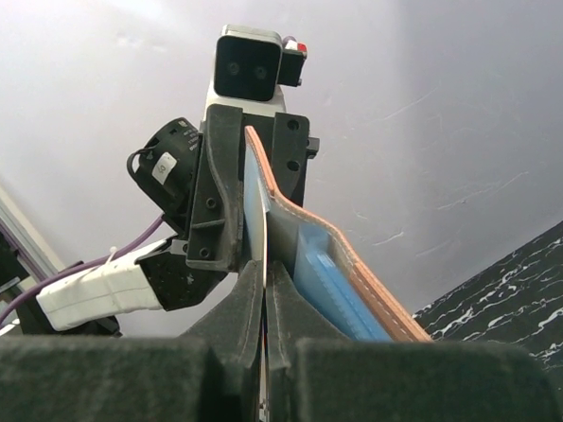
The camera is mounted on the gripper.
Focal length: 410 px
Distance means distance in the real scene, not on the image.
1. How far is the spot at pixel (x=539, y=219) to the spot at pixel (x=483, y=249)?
Looks like 11 centimeters.
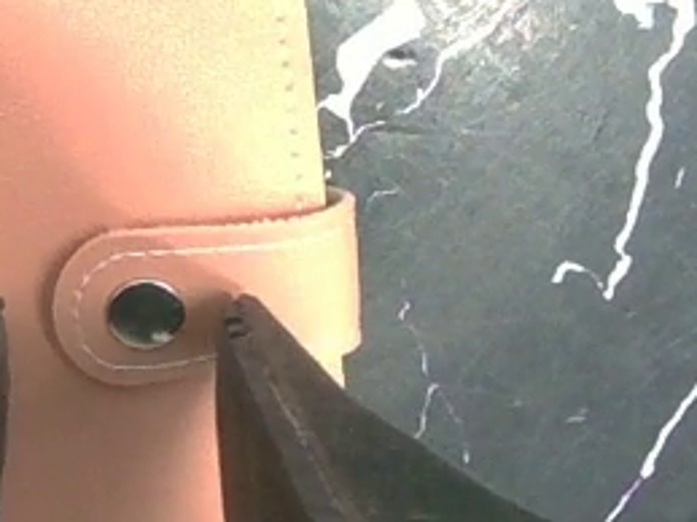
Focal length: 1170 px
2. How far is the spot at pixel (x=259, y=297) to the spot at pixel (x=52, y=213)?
Looks like 3 centimeters.
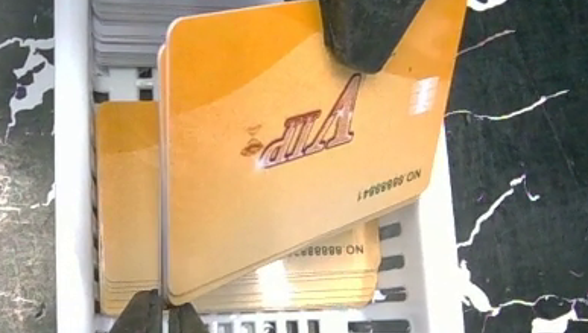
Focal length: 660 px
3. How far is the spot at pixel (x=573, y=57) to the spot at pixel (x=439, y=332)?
Looks like 14 centimeters.
